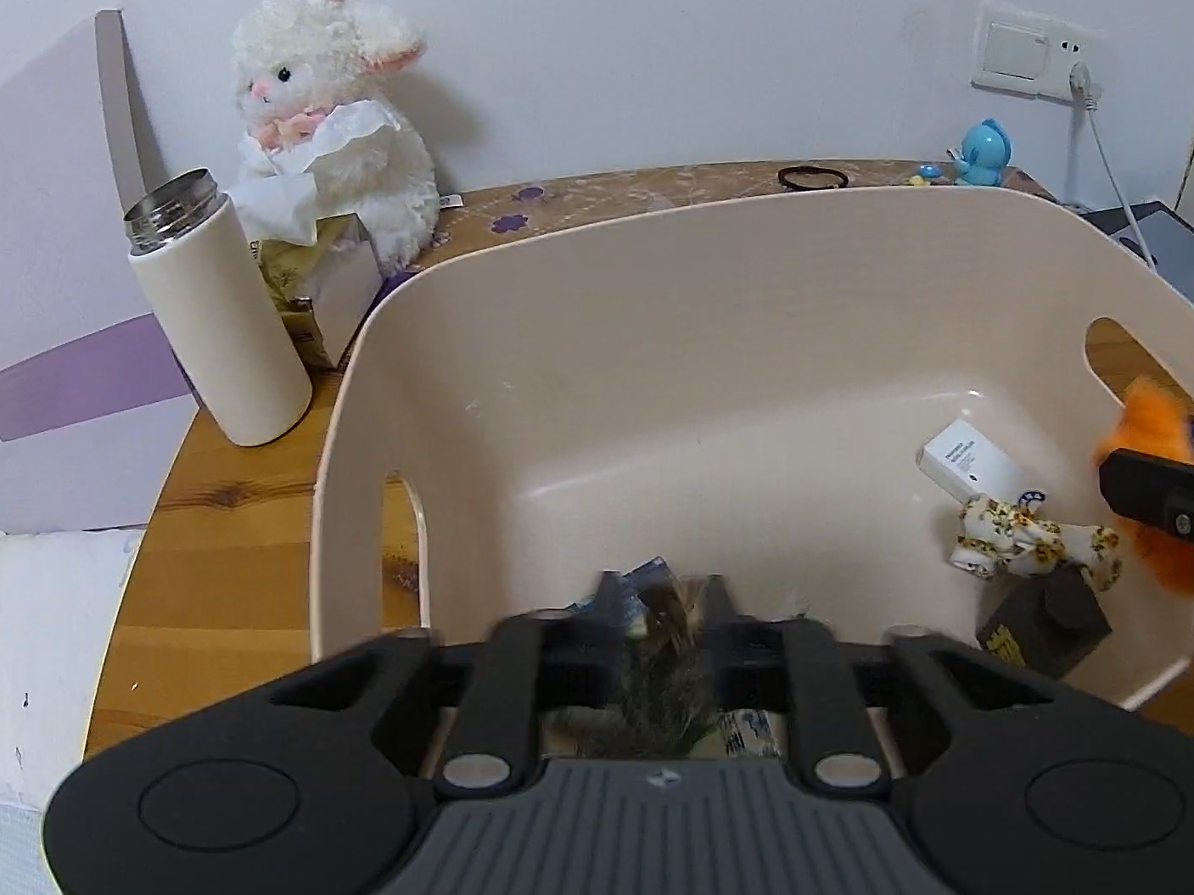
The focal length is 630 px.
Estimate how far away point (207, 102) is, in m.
0.398
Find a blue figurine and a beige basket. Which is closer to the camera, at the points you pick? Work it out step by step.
Blue figurine: pixel (985, 151), depth ≈ 47.1 cm
Beige basket: pixel (721, 388), depth ≈ 28.1 cm
Depths: 28.1 < 47.1
Closer to the camera: beige basket
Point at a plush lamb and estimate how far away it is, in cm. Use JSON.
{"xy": [311, 58], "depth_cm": 32.6}
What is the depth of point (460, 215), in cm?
49.3
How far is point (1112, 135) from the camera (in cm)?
53.8
